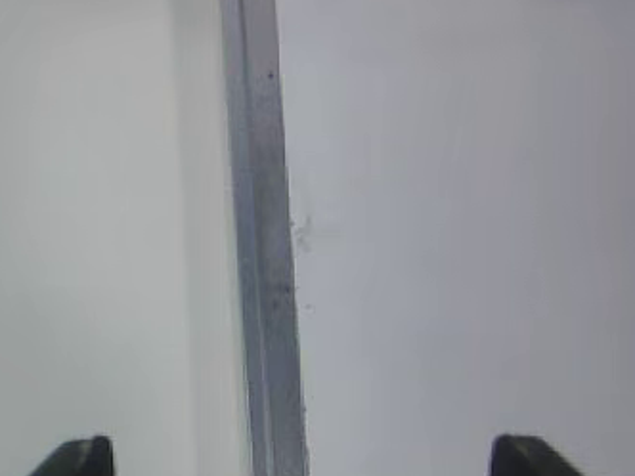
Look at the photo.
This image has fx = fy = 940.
- How far is it from the point at [37, 127] over to the point at [611, 241], in inches? Roughly is fine. Just the number.
= 7
- Could you estimate how far the point at [593, 58] is from the camera, in inches? Roughly is fine. Just the number.
= 12
- Let me know the depth of the point at [127, 394]. [inches] Roughly is fine. Just the number.
= 11
- How far is the point at [37, 127] from where the picture was taken, in inches? Roughly is fine. Just the number.
= 11
- Tell me the distance from the viewpoint to the point at [609, 205]. [inches] Roughly is fine. Just the number.
= 11
- How far are the point at [127, 394] and the point at [186, 25] from each other, in inches? Roughly is fine. Just the number.
= 5
